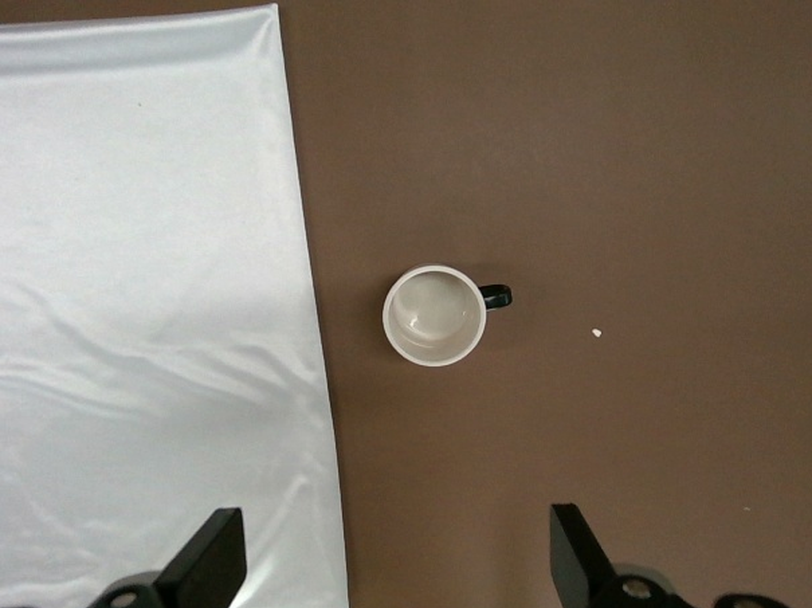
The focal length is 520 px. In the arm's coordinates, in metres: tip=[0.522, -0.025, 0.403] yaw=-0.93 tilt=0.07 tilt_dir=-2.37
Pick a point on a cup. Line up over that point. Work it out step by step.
Cup: at (434, 314)
Where the gripper would land: (415, 310)
Offset right in the image ≈ 0.020 m
Offset up in the image ≈ -0.005 m
Image right, in the arm's axes = (cos(yaw), sin(yaw)) = (cos(-0.93), sin(-0.93)) = (0.598, -0.802)
Image up, in the arm's axes = (-sin(yaw), cos(yaw)) = (0.802, 0.598)
Move = offset right × image right + offset up × image up = 0.020 × (0.598, -0.802) + (-0.005) × (0.802, 0.598) = (0.008, -0.019) m
Goal = tip + move = (0.522, -0.025) + (0.008, -0.019) = (0.530, -0.044) m
Distance to move = √(0.008² + (-0.019)²) = 0.021 m
Lined up to begin with (within 0.02 m)? 0.021 ≥ 0.02, so no
